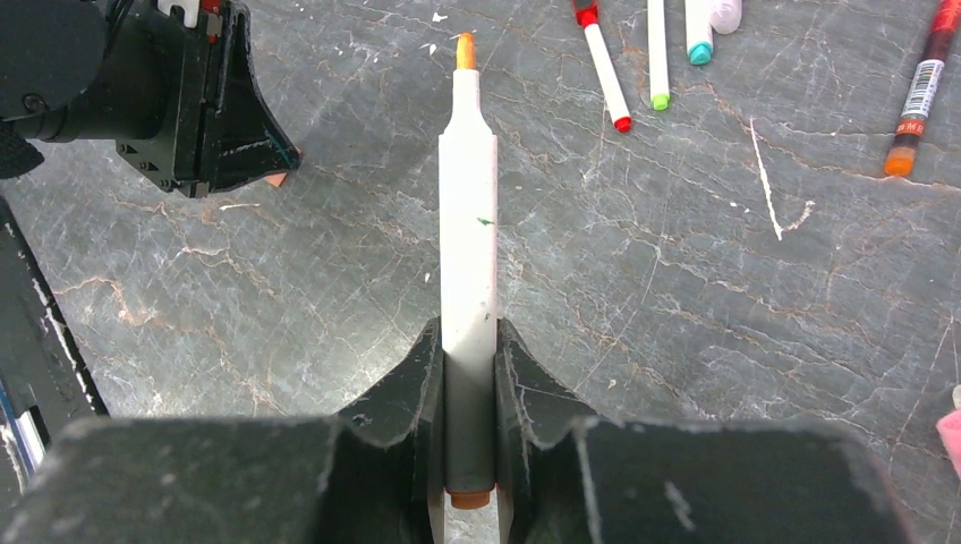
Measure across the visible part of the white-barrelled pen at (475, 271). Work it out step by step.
Real size ≈ 1.3 cm
Opposite edges: (440, 271), (496, 271)
Apparent size = 496 - 440 = 56 px
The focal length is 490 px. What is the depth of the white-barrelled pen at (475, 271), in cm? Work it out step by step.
Depth = focal length × real size / apparent size = 490 × 1.3 / 56 = 11.4 cm
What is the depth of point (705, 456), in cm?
3.3
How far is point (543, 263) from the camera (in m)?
0.271
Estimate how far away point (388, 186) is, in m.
0.312
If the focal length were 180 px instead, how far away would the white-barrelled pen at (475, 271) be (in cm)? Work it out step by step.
Depth = focal length × real size / apparent size = 180 × 1.3 / 56 = 4.2 cm
